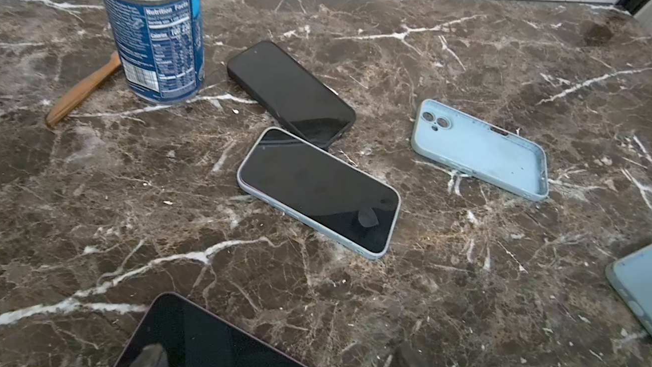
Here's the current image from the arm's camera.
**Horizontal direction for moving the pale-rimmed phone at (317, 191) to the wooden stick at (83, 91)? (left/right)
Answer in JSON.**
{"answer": "left"}

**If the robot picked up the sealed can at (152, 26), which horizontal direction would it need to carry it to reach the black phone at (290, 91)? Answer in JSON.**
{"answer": "right"}

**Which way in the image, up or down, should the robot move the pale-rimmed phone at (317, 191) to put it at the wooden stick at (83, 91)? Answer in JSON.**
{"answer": "up"}

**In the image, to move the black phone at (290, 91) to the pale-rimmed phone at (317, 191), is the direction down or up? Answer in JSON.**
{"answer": "down"}

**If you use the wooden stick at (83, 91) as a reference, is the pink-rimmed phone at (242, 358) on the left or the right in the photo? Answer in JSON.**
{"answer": "right"}

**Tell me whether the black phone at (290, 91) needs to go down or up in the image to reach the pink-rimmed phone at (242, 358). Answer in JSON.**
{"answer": "down"}

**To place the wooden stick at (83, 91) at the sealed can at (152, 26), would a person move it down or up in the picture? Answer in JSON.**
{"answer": "up"}

